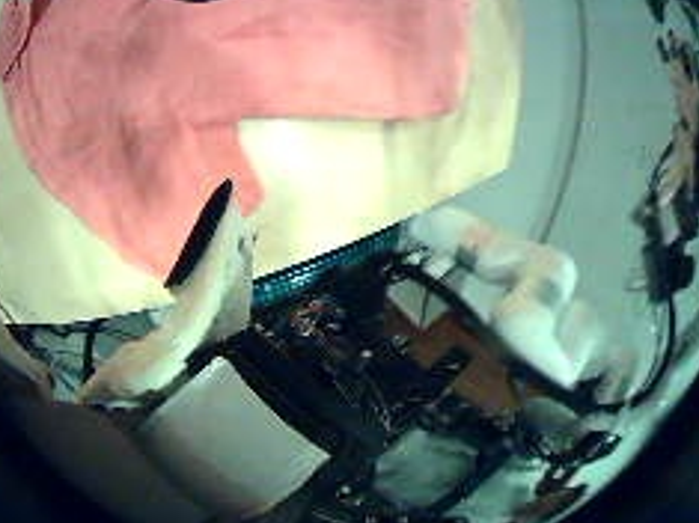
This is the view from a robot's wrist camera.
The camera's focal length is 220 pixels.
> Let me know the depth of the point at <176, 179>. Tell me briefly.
Close to 6.1 inches.
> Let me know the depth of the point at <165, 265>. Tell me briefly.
Close to 7.6 inches.
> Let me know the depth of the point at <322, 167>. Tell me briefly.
Close to 9.1 inches.
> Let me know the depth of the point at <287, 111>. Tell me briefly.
Close to 6.5 inches.
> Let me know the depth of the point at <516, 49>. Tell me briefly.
Close to 11.5 inches.
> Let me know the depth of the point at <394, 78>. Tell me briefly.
Close to 8.0 inches.
